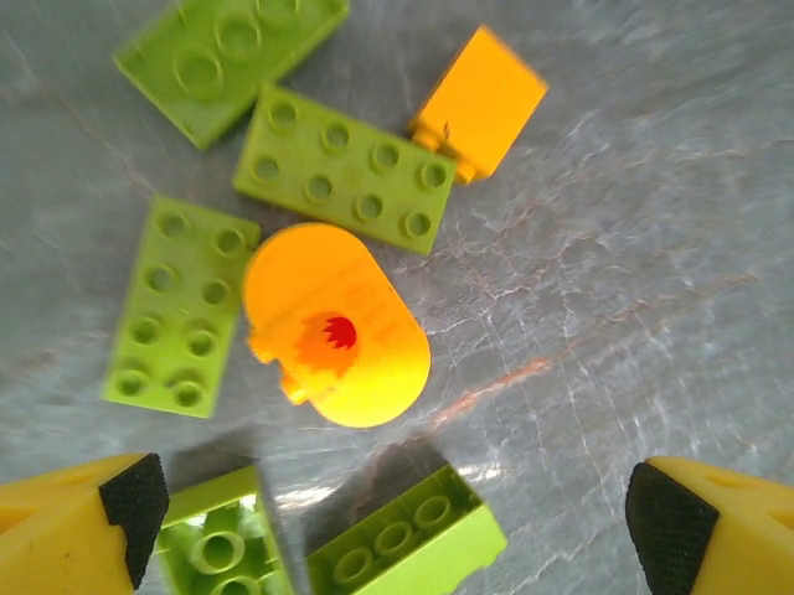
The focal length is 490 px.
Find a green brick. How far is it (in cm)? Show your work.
Position in the image: (315, 161)
Opposite edges: (247, 136), (445, 202)
Size in pixels = sqrt((445 - 247)^2 + (202 - 136)^2) = 209 px
Physical size: about 6.3 cm
Depth = focal length * physical size / size in pixels = 490 * 6.3 / 209 = 14.8 cm
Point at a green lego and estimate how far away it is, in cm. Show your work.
Position in the image: (178, 322)
Opposite edges: (154, 408), (207, 209)
Size in pixels = sqrt((207 - 154)^2 + (408 - 209)^2) = 206 px
Physical size: about 6.3 cm
Depth = focal length * physical size / size in pixels = 490 * 6.3 / 206 = 15.0 cm
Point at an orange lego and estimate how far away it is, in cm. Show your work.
Position in the image: (351, 350)
Opposite edges: (269, 240), (391, 419)
Size in pixels = sqrt((391 - 269)^2 + (419 - 240)^2) = 217 px
Physical size: about 6.3 cm
Depth = focal length * physical size / size in pixels = 490 * 6.3 / 217 = 14.2 cm
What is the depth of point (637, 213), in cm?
20.0
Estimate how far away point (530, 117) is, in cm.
18.3
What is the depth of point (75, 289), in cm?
14.8
